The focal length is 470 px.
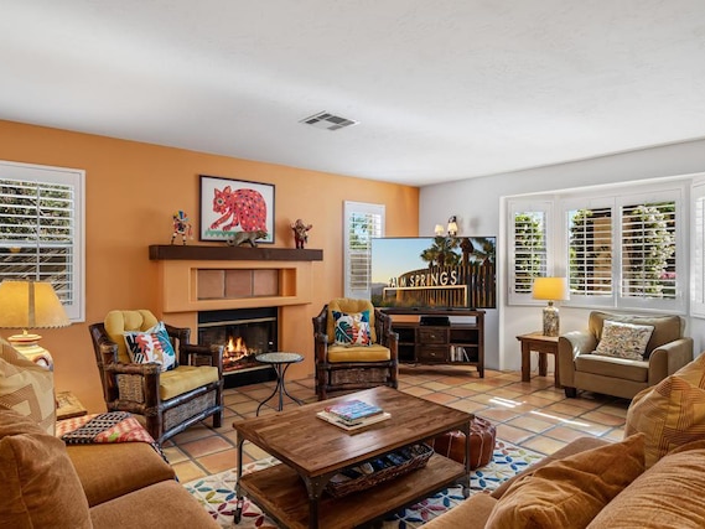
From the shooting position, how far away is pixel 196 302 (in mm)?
4561

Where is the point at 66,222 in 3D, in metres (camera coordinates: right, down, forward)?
(-2.44, -0.36, 3.99)

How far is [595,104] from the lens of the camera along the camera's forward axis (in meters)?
3.35

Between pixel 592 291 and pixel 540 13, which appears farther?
pixel 592 291

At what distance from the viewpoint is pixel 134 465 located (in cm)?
203

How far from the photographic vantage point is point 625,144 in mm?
4425

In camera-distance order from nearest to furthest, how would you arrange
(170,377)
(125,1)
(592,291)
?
(125,1), (170,377), (592,291)

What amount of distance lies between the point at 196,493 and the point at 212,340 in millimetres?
2328

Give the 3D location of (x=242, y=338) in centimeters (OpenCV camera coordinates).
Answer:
(-122, 82, 516)

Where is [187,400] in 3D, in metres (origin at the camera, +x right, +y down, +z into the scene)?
(-1.24, 1.03, 3.53)

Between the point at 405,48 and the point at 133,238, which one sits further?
the point at 133,238

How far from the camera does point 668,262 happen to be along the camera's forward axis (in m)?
4.81

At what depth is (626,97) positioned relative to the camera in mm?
3201

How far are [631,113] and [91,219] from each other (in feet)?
14.9

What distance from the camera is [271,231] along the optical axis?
525 centimetres

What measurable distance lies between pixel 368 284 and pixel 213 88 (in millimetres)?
3567

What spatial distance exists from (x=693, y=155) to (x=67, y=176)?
5.61 meters

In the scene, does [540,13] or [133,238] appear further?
[133,238]

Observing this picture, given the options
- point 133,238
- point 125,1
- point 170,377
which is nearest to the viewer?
point 125,1

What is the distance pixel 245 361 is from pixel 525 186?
3.87m

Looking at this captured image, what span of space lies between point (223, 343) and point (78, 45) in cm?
325

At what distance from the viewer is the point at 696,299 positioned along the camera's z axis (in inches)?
180

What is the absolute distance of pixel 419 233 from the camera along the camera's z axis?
6.84 metres
